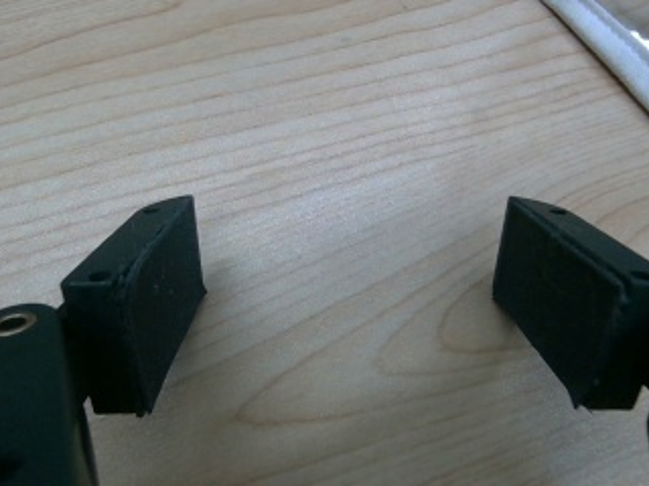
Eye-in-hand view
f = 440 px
Input: Has the spot at (390,27) got more than 8 cm of space between it and the camera?
Output: yep
Input: The spot at (140,381) and the spot at (503,290): how much farther off is the second one? Use a full sentence.
Output: Along the optical axis, the spot at (503,290) is offset behind the spot at (140,381) by 2.4 cm.
Input: Find the difference in distance from the camera, the spot at (163,173) versus the spot at (426,456). Use a full sentence.
Output: In this image, the spot at (163,173) is behind the spot at (426,456) by roughly 2.7 cm.
Input: Taking depth into account, what's the distance between the spot at (268,464) and the spot at (503,290)? Use a full sentence.
Output: In the real scene, the spot at (268,464) and the spot at (503,290) are separated by 6.1 cm, point to point.
Input: How far does the camera sit from the spot at (201,349)? Use a full sentence.
Output: The spot at (201,349) sits 9.7 cm from the camera.
Input: depth of the spot at (268,464)
Use a full sentence.
Output: From the lens, the spot at (268,464) is about 8.8 cm away.
Input: How far is the spot at (140,381) away from the spot at (426,456)? Use a full sentence.
Output: As the crow flies, the spot at (140,381) to the spot at (426,456) is 5.8 cm.
